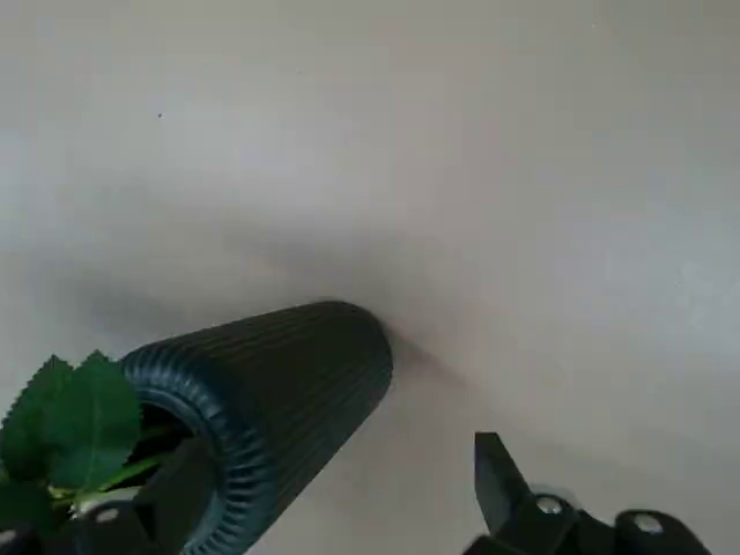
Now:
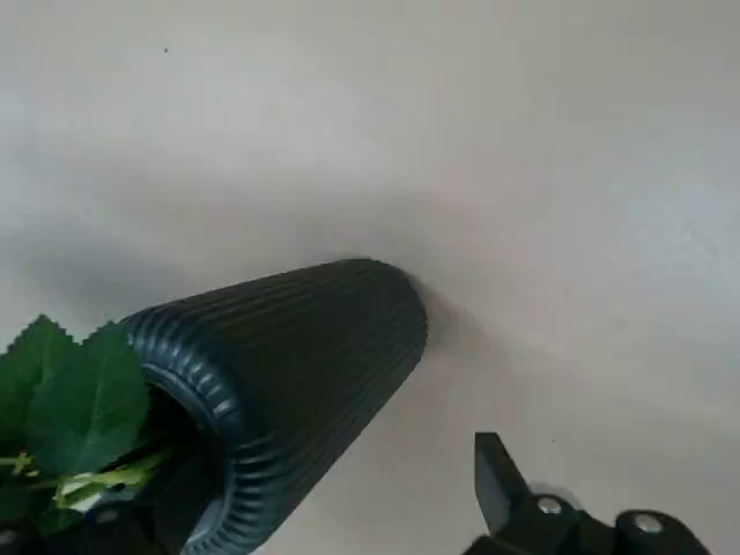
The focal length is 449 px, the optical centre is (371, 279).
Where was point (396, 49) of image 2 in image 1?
[366, 128]
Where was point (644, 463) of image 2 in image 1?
[582, 498]
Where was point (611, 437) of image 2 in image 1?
[553, 474]
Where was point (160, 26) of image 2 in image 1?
[158, 96]
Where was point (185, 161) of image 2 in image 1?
[175, 215]
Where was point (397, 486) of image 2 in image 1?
[362, 521]
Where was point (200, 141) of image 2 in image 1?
[190, 198]
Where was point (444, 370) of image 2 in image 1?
[406, 412]
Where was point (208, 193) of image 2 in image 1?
[195, 245]
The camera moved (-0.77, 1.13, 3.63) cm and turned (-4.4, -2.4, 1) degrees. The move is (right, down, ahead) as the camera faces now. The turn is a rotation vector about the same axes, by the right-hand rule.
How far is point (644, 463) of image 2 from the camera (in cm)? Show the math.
Same point in image 1: (582, 498)
Lens distortion: small
Without the rotation = (582, 498) rotated by (4.4, 2.4, -1) degrees = (601, 457)
Disparity in x = 601 - 644 = -43 px
Pixels from centre = 601 - 371 = 230 px
Depth = (focal length × move right - pixels from centre × move ahead) / disparity = (449 × (-0.77) - 230 × 3.63) / (-43) = (-345.73 - 834.9) / (-43) = -1180.63 / (-43) = 27.5 cm
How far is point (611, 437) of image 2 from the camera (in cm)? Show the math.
Same point in image 1: (553, 474)
Lens distortion: small
Without the rotation = (553, 474) rotated by (4.4, 2.4, -1) degrees = (573, 434)
Disparity in x = 573 - 611 = -38 px
Pixels from centre = 573 - 371 = 202 px
Depth = (focal length × move right - pixels from centre × move ahead) / disparity = (449 × (-0.77) - 202 × 3.63) / (-38) = (-345.73 - 733.26) / (-38) = -1078.99 / (-38) = 28.4 cm
